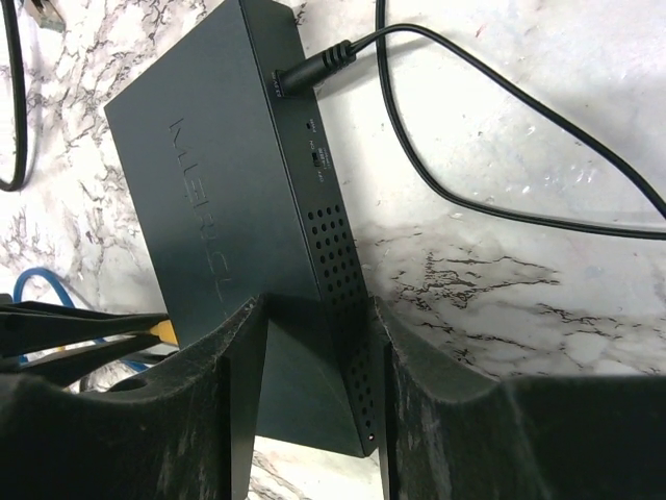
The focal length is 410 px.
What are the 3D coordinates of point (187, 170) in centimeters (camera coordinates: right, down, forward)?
(-5.8, -3.2, 15.9)

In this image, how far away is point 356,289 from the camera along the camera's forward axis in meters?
0.15

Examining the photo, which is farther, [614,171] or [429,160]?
[429,160]

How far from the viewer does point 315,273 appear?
134 mm

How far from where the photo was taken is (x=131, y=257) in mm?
257

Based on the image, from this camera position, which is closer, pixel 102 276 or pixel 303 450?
pixel 303 450

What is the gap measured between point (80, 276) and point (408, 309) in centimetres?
27.9

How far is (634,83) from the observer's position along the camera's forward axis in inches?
3.69

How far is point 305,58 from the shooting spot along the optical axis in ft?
0.47

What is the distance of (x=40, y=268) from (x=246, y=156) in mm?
326

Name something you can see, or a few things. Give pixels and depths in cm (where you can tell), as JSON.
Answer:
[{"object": "switch", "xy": [238, 176], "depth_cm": 14.3}, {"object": "black power cord", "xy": [527, 99]}]

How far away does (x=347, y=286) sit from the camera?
14.3cm

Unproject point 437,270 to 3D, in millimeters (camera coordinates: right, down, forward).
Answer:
(33, 6, 135)

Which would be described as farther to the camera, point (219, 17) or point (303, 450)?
point (303, 450)

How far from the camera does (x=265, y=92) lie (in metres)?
0.13

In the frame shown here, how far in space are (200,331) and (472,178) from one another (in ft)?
0.43

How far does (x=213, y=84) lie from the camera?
0.14 meters

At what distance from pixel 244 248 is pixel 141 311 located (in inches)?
6.12
